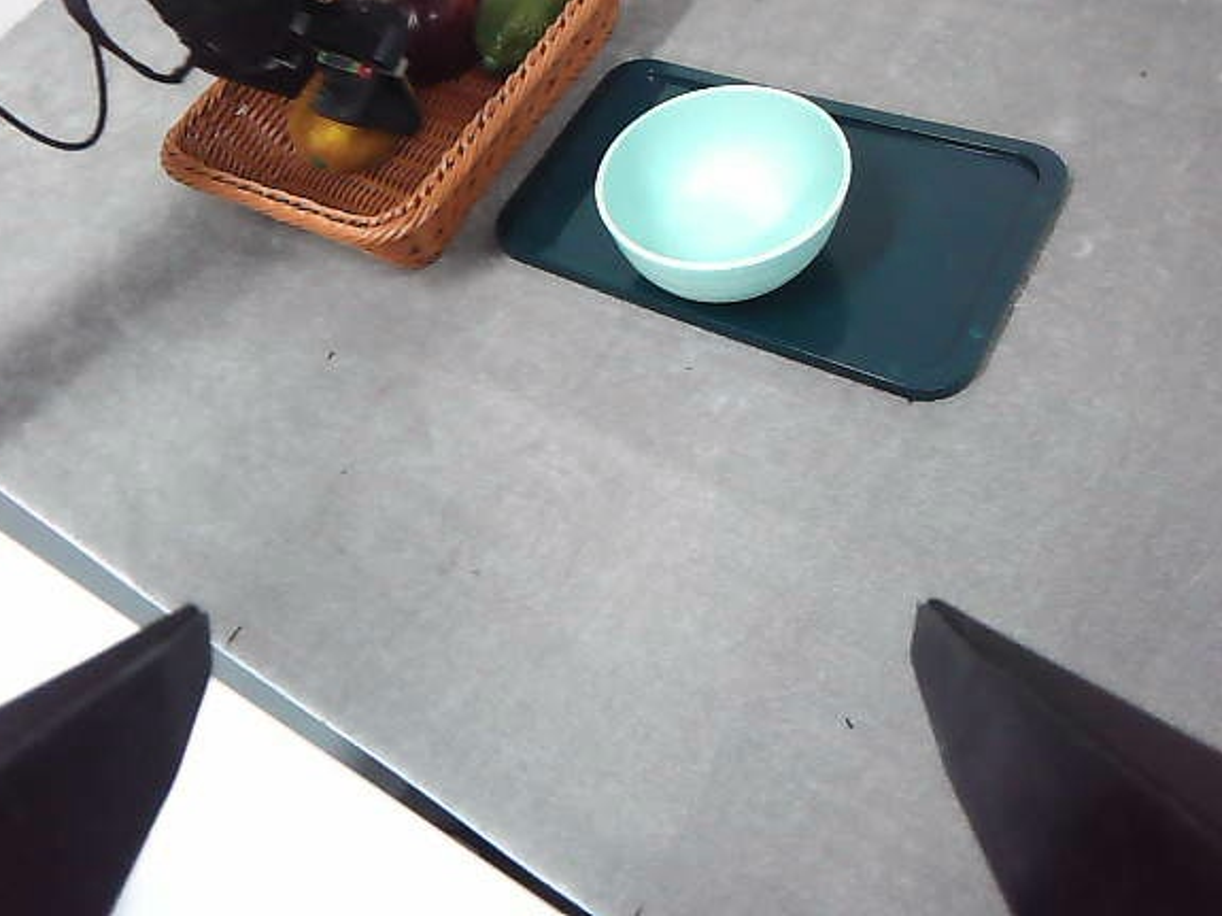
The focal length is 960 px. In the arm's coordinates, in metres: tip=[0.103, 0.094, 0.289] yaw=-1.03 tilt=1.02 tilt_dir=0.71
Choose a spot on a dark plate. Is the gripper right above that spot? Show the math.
Dark plate: pixel (927, 298)
Spot straight below the gripper: below the picture
Error right in the picture ~ 0.110 m
Error up in the picture ~ 0.262 m
Picture right, in the arm's axes = (cos(yaw), sin(yaw)) = (cos(-1.03), sin(-1.03)) = (0.515, -0.857)
Picture up, in the arm's axes = (-sin(yaw), cos(yaw)) = (0.857, 0.515)
Move = error right * picture right + error up * picture up = 0.110 * (0.515, -0.857) + 0.262 * (0.857, 0.515) = (0.281, 0.041) m
New position = tip + move = (0.103, 0.094) + (0.281, 0.041) = (0.384, 0.135) m
Length of the move = sqrt(0.281**2 + 0.041**2) = 0.284 m
Lined up (within 0.02 m)? 0.284 >= 0.02, so no
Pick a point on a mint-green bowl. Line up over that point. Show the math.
Mint-green bowl: pixel (723, 188)
Spot straight below the gripper: below the picture
Error right in the picture ~ 0.023 m
Error up in the picture ~ 0.341 m
Picture right, in the arm's axes = (cos(yaw), sin(yaw)) = (cos(-1.03), sin(-1.03)) = (0.515, -0.857)
Picture up, in the arm's axes = (-sin(yaw), cos(yaw)) = (0.857, 0.515)
Move = error right * picture right + error up * picture up = 0.023 * (0.515, -0.857) + 0.341 * (0.857, 0.515) = (0.304, 0.156) m
New position = tip + move = (0.103, 0.094) + (0.304, 0.156) = (0.407, 0.250) m
Length of the move = sqrt(0.304**2 + 0.156**2) = 0.342 m
Lined up before the move (within 0.02 m)? 0.342 >= 0.02, so no
